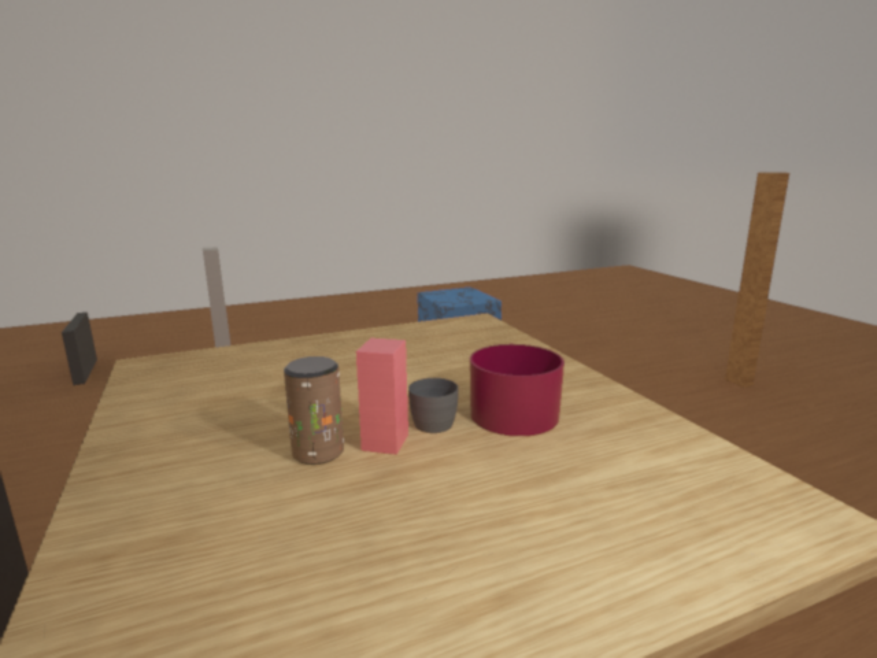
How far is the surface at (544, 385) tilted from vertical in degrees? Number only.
1
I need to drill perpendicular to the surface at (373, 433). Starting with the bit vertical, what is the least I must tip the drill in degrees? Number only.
90
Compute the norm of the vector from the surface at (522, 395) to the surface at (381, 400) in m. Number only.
0.186
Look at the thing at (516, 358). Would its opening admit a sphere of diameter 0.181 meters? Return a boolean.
False
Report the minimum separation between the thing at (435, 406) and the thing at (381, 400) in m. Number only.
0.012
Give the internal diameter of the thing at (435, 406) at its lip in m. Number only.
0.067
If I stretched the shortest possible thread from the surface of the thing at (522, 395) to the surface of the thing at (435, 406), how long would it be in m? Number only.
0.020
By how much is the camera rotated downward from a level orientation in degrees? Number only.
17
